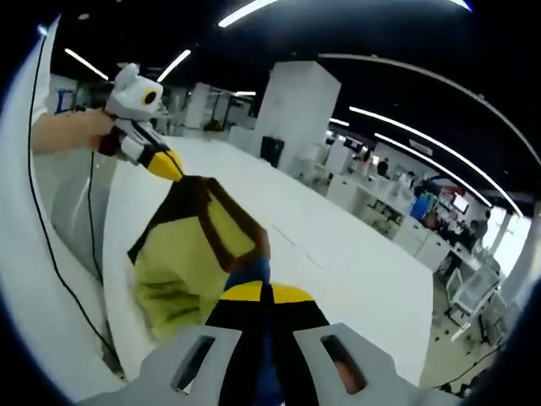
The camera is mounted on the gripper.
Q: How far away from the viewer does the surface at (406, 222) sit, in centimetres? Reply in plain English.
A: From the lens, the surface at (406, 222) is about 169.1 cm away.
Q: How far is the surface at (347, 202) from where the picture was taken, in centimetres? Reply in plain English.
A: The camera is separated from the surface at (347, 202) by 229.8 cm.
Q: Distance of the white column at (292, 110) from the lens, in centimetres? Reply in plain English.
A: In this image, the depth of the white column at (292, 110) is roughly 286.8 cm.
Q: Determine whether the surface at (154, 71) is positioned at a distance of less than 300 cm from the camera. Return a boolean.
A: false
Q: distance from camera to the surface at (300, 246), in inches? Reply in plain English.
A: The surface at (300, 246) has a depth from the camera of 23.3 in.
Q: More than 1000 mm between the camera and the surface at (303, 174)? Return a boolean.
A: true
